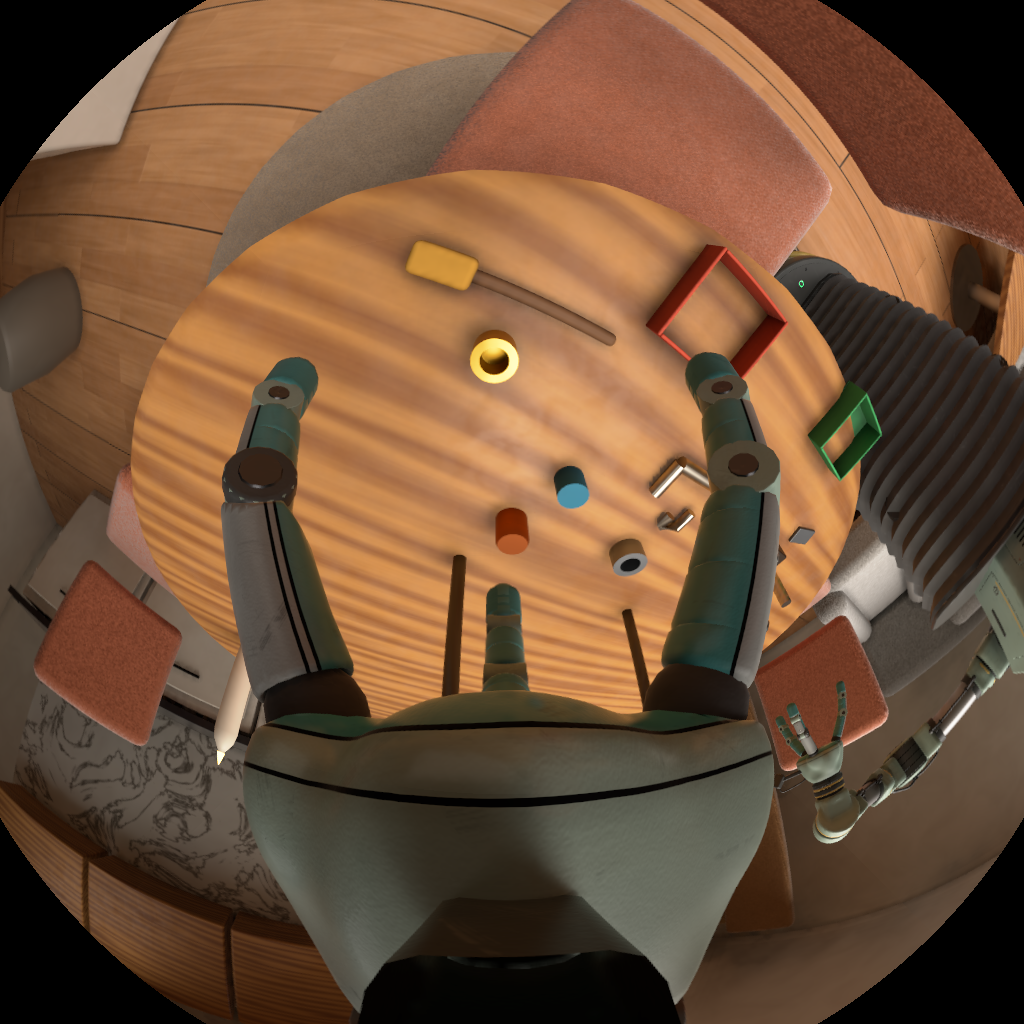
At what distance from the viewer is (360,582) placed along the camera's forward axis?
1.393 ft

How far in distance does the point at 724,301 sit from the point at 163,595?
220.9 centimetres

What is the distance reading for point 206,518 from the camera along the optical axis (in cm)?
34.2

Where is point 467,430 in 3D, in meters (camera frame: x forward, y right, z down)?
(0.288, -0.036, -0.067)

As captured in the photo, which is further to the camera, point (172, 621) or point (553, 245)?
point (172, 621)

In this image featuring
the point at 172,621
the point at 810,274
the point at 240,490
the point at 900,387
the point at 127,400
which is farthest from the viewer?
the point at 172,621

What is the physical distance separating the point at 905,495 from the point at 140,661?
1940 mm

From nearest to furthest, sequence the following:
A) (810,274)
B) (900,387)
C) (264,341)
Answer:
(264,341), (900,387), (810,274)

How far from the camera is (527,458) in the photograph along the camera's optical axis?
12.17 inches

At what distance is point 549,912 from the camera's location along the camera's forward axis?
0.012 meters

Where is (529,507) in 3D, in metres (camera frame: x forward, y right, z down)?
(0.348, 0.017, -0.004)

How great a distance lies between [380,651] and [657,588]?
459 mm

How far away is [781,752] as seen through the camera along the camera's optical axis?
0.871 m

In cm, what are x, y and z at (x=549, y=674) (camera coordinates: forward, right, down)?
(63.8, 7.2, 31.1)

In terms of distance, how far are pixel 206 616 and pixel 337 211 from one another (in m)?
0.735

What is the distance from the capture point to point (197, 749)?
1.160m

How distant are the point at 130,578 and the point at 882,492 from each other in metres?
2.687

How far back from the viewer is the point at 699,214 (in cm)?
31.1

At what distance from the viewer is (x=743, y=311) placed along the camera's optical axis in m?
0.213

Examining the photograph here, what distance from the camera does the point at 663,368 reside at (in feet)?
0.827

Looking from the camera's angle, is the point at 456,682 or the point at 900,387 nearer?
the point at 456,682

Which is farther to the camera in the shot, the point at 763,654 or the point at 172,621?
the point at 763,654

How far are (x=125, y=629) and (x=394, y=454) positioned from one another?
4.225 ft
